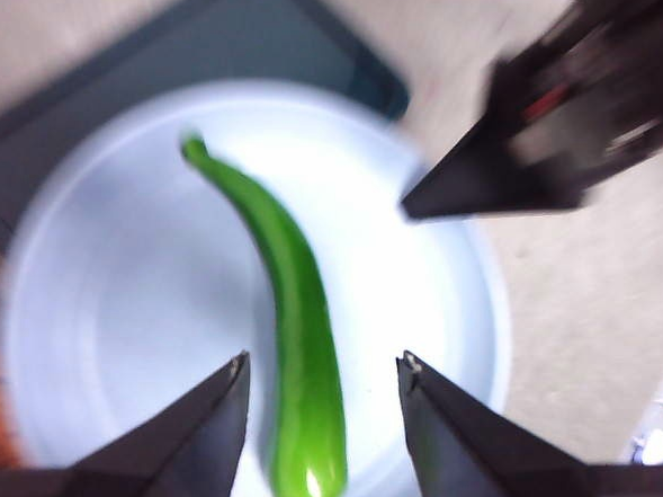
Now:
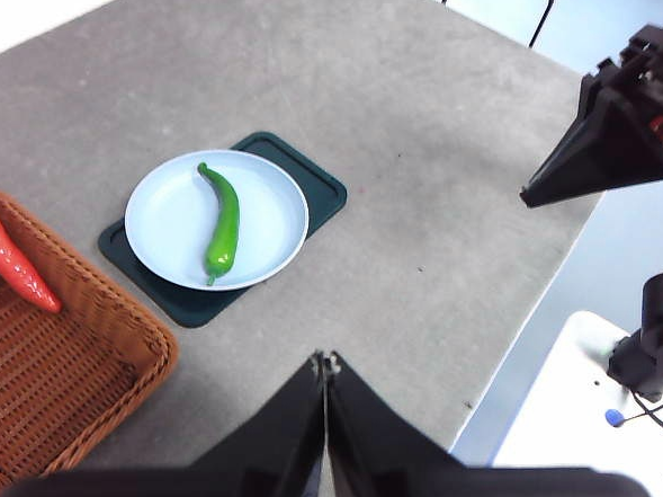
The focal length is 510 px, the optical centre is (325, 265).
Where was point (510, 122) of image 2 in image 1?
out of view
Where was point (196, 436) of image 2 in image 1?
out of view
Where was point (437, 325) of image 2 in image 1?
[549, 360]
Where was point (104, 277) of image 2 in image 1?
out of view
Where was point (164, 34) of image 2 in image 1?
out of view
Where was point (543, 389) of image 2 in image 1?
out of view
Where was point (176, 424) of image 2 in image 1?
out of view
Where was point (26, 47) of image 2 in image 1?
out of view
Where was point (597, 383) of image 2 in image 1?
out of view
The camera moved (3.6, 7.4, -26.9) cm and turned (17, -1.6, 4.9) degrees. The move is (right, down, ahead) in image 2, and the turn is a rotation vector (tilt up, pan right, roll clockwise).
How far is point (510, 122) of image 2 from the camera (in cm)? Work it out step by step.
In image 1: out of view, so can't triangulate
Depth: about 76.6 cm
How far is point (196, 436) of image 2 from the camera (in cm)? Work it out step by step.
In image 1: out of view, so can't triangulate
Depth: about 46.6 cm
